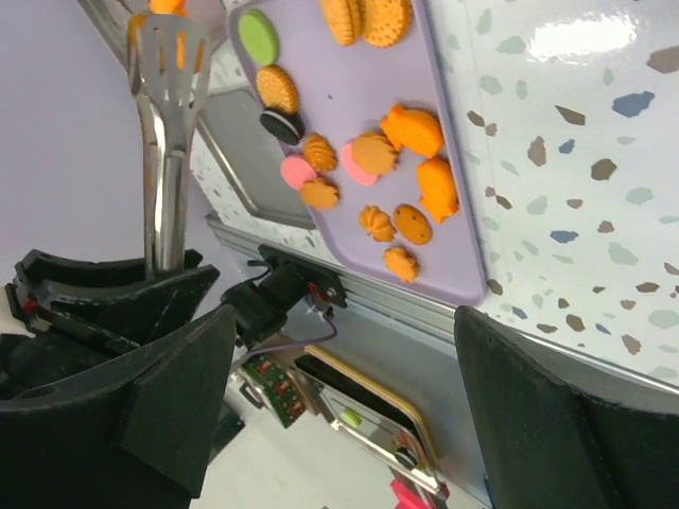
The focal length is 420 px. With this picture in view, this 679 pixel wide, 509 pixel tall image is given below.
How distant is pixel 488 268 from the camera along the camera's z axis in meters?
0.369

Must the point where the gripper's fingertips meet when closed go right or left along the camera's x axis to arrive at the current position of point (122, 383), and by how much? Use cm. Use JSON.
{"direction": "left", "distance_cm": 4.1}

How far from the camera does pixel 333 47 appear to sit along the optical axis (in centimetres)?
32.0

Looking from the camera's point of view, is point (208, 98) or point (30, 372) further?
point (208, 98)

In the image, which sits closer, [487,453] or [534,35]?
[487,453]

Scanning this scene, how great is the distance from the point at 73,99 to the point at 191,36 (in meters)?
0.519

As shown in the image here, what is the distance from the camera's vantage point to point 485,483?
715mm

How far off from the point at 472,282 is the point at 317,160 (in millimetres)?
190

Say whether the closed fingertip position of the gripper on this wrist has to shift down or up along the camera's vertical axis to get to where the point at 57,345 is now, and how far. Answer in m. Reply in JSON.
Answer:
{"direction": "down", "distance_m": 0.037}

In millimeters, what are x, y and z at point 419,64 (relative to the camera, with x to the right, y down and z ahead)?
(48, -132, 278)

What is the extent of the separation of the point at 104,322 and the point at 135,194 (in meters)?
0.534

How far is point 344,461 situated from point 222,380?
8.491ft

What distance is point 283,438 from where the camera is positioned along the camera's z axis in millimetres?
2663

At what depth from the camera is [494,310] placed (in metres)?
0.400

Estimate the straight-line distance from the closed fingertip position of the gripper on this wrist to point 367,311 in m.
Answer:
0.449

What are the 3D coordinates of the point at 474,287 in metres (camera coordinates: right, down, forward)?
(0.120, 0.025, 0.393)

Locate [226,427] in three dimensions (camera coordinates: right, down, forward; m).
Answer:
(-0.798, 1.096, 2.727)

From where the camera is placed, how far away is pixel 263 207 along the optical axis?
622 millimetres

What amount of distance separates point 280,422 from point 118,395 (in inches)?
38.68

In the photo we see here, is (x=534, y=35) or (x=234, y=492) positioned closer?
(x=534, y=35)

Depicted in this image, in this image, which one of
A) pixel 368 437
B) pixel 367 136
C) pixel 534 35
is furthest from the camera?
pixel 368 437

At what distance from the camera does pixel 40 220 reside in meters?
0.655

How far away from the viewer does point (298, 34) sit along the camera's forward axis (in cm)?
33.7

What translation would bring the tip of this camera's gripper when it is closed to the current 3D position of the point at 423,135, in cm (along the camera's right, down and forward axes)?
(5.4, -10.5, 14.0)

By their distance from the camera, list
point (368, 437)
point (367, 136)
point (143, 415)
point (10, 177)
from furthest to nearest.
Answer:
point (368, 437) > point (10, 177) > point (367, 136) > point (143, 415)

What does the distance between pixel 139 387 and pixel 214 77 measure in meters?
0.476

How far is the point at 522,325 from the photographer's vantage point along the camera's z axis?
38.6 cm
